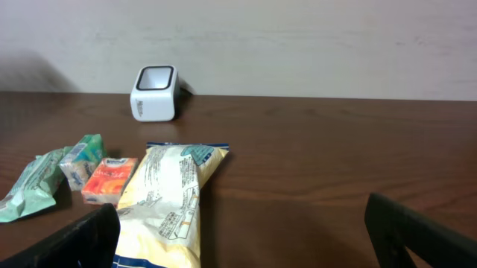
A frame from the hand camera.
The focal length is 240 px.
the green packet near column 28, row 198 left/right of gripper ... Left.
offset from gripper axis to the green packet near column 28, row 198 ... Left 10 inches and down 5 inches.
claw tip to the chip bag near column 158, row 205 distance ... 8 inches.
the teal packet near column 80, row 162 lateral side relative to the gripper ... Left.
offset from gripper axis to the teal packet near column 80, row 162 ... Left 8 inches and down 4 inches.
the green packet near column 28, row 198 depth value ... 11 inches.
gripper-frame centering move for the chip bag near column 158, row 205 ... Left 3 inches and down 4 inches.
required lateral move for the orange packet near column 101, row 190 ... Left.
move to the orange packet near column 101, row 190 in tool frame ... Left 7 inches, down 5 inches and forward 7 inches.
